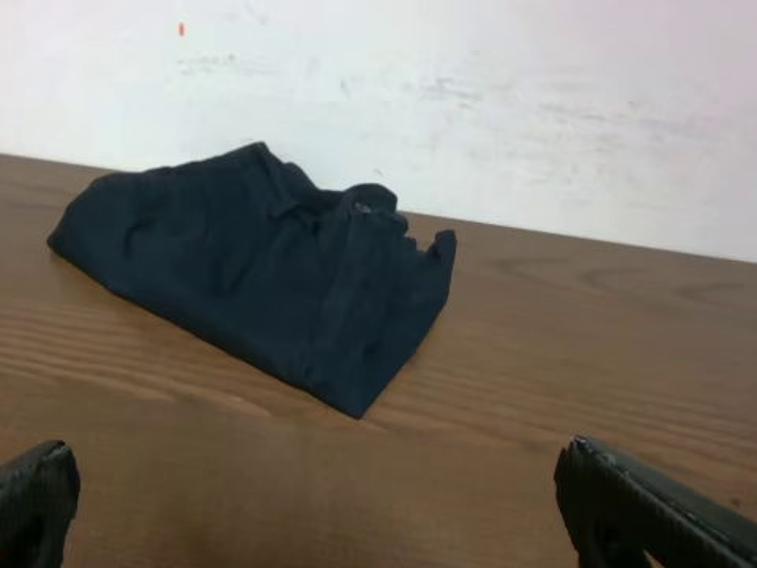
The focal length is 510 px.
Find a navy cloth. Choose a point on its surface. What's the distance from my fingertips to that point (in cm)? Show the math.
Where the fingertips would meet: at (314, 466), depth ≈ 9.5 cm
Navy cloth: at (275, 262), depth ≈ 43.7 cm
Ahead = object depth − fingertip depth = 43.7 − 9.5 = 34.2 cm
Right of the fingertips ≈ -3.7 cm
Down from the fingertips ≈ -5.3 cm
Total distance = √(ahead² + right² + down²) = √(34.2² + (-3.7)² + (-5.3)²) = 34.8 cm
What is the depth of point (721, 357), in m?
0.440
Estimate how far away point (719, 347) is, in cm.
45.1
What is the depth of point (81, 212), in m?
0.423
